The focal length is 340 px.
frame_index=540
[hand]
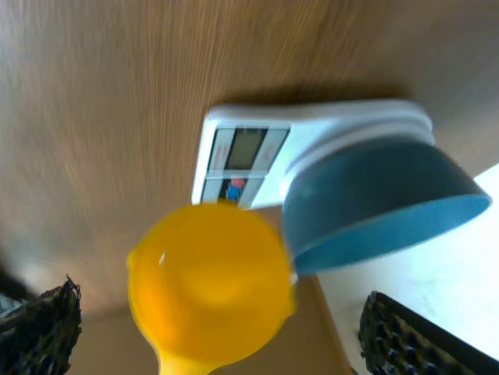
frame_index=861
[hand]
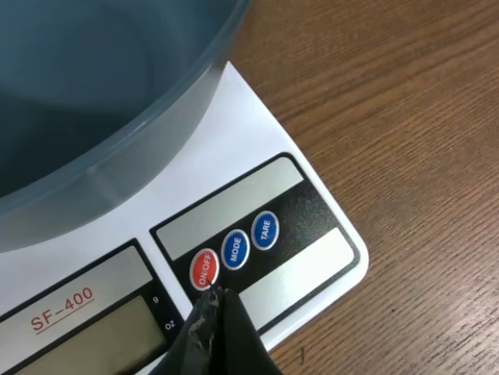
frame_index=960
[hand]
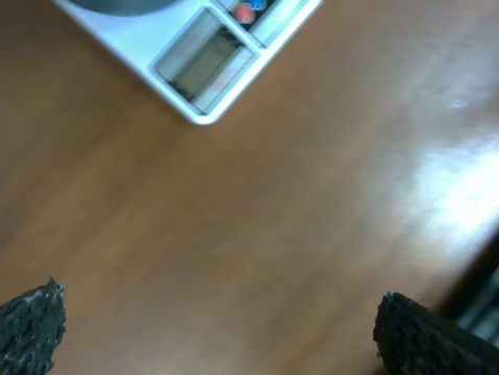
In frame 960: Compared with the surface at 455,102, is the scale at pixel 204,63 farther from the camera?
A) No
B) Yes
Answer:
A
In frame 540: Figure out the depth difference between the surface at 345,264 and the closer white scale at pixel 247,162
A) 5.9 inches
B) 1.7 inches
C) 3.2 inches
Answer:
C
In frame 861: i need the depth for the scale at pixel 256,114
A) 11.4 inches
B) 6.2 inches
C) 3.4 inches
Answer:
B
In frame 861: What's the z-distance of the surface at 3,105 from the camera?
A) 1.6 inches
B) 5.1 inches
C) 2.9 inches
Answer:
B
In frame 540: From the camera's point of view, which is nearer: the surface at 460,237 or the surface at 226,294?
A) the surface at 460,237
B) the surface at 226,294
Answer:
B
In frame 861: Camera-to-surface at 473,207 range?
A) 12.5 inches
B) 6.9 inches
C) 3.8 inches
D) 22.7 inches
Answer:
B
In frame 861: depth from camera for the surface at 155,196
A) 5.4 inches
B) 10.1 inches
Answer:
A
